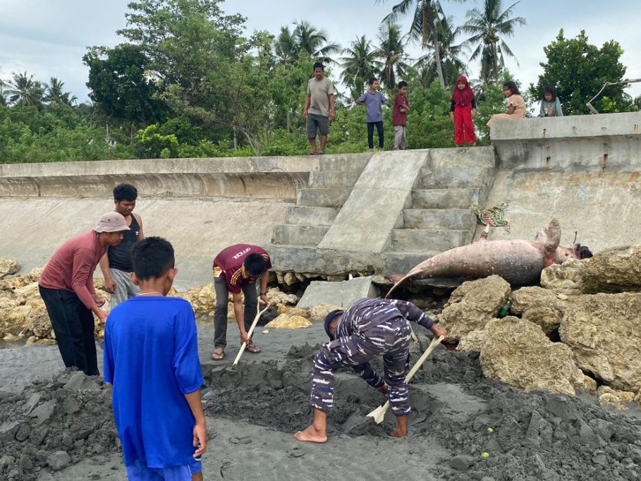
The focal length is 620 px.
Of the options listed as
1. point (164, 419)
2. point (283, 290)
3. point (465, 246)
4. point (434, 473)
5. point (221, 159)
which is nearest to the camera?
point (164, 419)

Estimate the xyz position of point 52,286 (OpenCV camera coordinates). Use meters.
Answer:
(-2.00, 0.34, 4.63)

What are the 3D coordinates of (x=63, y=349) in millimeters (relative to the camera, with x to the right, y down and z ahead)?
(-1985, 842, 4803)

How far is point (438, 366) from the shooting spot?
4.69m

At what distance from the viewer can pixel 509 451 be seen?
10.7 ft

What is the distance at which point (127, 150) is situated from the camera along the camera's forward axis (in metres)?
21.7

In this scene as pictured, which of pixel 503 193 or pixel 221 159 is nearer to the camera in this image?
pixel 503 193

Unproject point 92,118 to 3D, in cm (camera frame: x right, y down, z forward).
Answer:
(-1157, -620, 3129)

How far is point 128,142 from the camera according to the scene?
95.8 feet

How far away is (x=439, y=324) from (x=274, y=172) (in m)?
4.75

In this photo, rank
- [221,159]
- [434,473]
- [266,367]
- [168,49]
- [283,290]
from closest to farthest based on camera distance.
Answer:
[434,473] → [266,367] → [283,290] → [221,159] → [168,49]

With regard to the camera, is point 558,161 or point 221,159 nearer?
point 558,161

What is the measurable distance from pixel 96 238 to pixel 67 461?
168cm

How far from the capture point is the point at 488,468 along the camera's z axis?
3.12 m

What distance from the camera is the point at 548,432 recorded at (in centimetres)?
338

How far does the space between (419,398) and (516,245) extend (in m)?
3.03

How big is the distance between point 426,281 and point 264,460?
3812 mm

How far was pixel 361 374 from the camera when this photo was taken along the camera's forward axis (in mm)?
3917

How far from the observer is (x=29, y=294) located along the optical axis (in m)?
8.34

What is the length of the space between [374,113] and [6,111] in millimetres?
24424

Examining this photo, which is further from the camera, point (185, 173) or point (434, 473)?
point (185, 173)

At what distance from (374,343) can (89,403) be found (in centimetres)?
190

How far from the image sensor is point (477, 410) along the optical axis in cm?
387
